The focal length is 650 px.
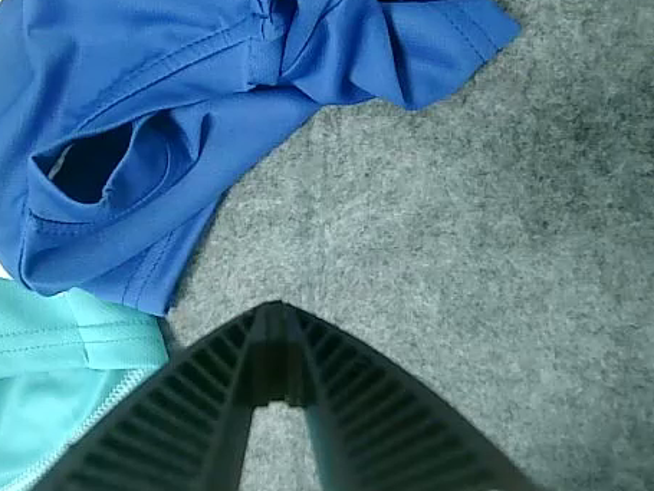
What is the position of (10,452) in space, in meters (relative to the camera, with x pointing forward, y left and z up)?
(0.281, 0.134, -0.088)

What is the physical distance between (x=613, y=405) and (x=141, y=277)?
0.18m

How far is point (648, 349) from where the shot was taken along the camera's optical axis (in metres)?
0.23

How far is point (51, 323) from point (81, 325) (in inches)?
0.53

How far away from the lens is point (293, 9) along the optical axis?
8.15 inches

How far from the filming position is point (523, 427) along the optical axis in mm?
236

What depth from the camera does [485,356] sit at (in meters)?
0.24

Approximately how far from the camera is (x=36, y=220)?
0.732ft

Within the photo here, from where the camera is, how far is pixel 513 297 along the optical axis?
23.7cm

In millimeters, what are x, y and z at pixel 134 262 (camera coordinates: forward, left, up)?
(253, 75, -6)

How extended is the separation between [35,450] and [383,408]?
0.23 metres

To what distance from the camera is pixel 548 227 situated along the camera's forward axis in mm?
234

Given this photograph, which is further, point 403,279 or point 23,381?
point 23,381

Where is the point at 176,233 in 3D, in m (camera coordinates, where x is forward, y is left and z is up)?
(0.253, 0.059, 0.005)

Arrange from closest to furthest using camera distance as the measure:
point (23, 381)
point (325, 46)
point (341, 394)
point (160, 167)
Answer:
point (341, 394), point (325, 46), point (160, 167), point (23, 381)

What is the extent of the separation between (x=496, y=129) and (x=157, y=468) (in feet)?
0.61

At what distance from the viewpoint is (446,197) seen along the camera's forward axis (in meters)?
0.24

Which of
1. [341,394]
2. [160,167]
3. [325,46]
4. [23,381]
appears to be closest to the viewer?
[341,394]

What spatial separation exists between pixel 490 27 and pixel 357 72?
4.9 cm

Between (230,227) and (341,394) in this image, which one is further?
(230,227)

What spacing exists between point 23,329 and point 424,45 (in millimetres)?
196

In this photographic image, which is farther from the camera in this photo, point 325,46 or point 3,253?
point 3,253

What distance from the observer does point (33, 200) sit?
0.22 metres
